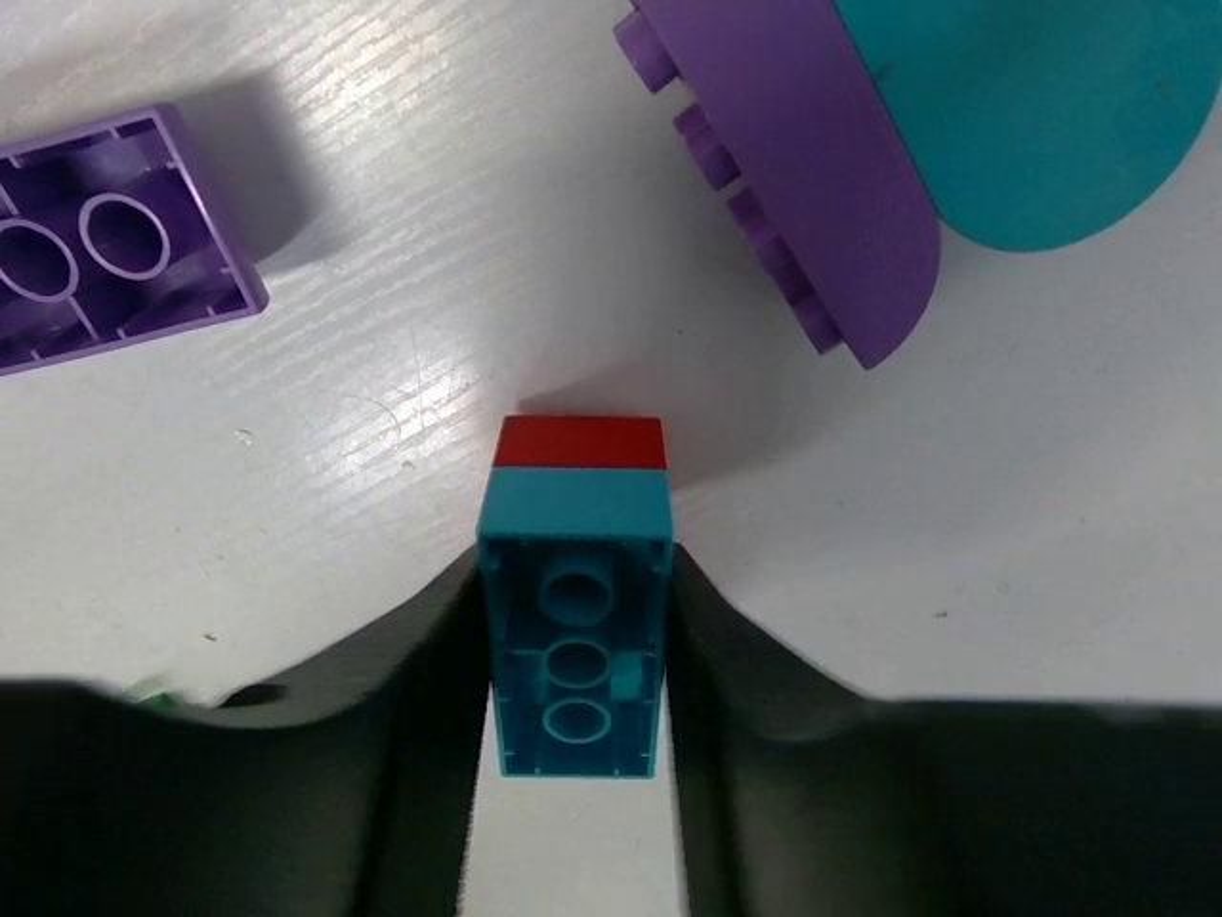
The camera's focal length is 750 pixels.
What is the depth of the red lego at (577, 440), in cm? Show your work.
Physical span ~ 3.2 cm
Edge pixels: (499, 439), (663, 442)
Apparent span = sqrt((663 - 499)**2 + (442 - 439)**2) = 164 px
Distance = focal length * physical span / apparent span = 750 * 3.2 / 164 = 14.6 cm
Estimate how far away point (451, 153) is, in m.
0.13
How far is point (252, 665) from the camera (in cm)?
19.7
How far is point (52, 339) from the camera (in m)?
0.13
